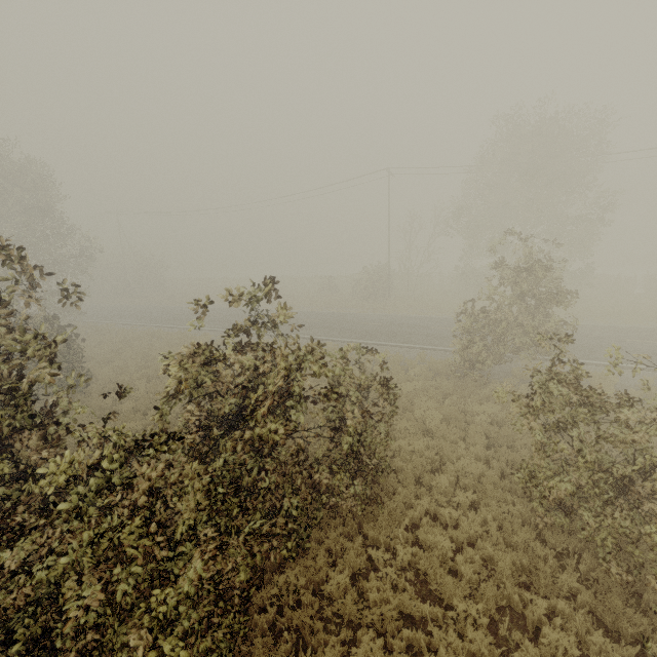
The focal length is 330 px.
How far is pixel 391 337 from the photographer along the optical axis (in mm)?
20656

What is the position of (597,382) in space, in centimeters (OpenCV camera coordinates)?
(1056, 211, 1287)

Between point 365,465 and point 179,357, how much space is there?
4.75 meters

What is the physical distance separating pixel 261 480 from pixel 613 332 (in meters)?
21.8

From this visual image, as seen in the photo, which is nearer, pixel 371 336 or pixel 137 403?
pixel 137 403

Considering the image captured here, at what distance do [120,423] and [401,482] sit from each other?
10406 millimetres

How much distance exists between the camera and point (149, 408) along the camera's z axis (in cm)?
1391

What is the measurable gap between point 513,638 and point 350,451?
4093mm

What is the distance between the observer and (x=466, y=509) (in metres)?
7.71

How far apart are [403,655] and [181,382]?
5.69m

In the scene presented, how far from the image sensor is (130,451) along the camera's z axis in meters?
4.76

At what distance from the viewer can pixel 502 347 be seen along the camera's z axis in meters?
13.3

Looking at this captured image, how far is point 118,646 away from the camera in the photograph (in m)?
4.17

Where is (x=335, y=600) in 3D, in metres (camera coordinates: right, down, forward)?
(0.13, 5.20, 6.29)

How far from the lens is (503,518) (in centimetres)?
758

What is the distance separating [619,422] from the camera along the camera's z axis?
6.41 meters

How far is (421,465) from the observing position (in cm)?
918

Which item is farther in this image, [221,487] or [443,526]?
[443,526]

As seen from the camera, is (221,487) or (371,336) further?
(371,336)

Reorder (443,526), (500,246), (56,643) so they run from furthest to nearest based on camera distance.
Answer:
(500,246), (443,526), (56,643)

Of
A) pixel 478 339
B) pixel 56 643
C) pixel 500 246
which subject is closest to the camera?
pixel 56 643

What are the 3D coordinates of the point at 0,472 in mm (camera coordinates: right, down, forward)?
(-4076, 1792, 4082)
